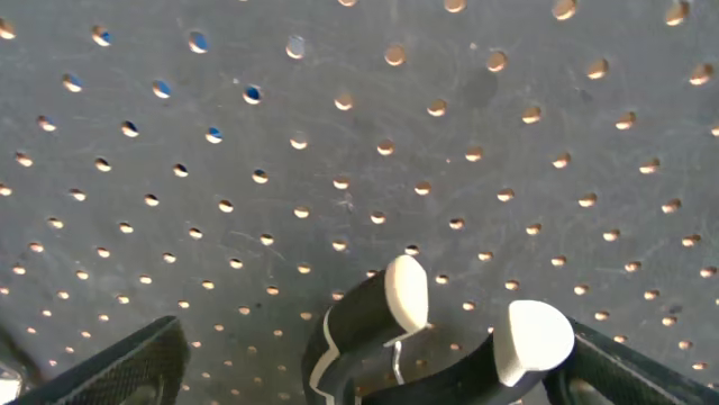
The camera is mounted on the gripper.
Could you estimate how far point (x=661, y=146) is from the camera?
Measured from the camera, point (x=661, y=146) is 10 cm away.
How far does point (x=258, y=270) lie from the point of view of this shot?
From the viewpoint of this photo, point (x=258, y=270) is 14 cm away.
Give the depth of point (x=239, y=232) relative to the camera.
Seen from the camera, point (x=239, y=232) lies at a depth of 13 cm.
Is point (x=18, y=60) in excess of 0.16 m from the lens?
No
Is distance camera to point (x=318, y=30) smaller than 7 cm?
No
